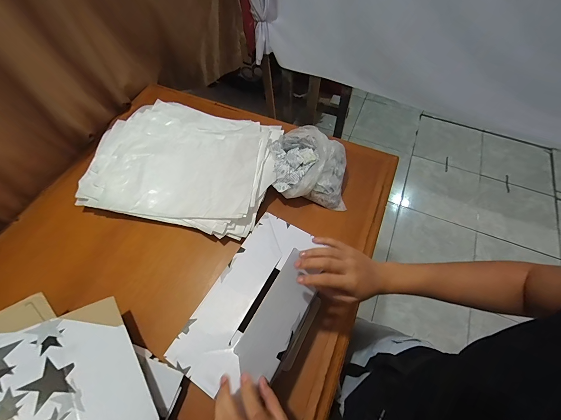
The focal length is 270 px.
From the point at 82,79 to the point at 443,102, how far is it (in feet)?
3.328

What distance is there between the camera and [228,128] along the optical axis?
0.708m

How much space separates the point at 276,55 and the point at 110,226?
72.8 centimetres

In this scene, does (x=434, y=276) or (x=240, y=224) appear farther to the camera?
(x=240, y=224)

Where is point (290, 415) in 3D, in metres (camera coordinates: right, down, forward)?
(0.016, 0.332, 0.434)

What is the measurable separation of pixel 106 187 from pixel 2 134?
206 mm

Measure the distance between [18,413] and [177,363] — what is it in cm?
19.3

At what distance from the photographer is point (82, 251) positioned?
1.854 feet

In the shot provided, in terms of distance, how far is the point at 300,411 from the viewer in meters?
0.436

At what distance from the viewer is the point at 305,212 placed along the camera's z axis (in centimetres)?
63.1

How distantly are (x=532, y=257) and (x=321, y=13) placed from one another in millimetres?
1502

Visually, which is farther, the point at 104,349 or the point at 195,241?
the point at 195,241

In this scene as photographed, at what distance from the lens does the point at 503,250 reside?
4.462 feet

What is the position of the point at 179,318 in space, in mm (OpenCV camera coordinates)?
(-196, 210, 522)

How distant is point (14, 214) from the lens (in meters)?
0.619

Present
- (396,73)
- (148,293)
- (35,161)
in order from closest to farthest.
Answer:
(148,293) → (35,161) → (396,73)

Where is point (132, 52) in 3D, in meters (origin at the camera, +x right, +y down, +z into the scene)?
(-0.415, -0.441, 0.754)

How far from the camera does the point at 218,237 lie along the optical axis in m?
0.569

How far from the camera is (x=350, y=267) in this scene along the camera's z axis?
1.218 ft

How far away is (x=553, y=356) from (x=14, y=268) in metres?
0.860

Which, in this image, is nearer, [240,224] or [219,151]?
[240,224]

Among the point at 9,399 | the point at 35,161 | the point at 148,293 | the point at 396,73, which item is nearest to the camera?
the point at 9,399

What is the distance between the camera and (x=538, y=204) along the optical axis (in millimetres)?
1396
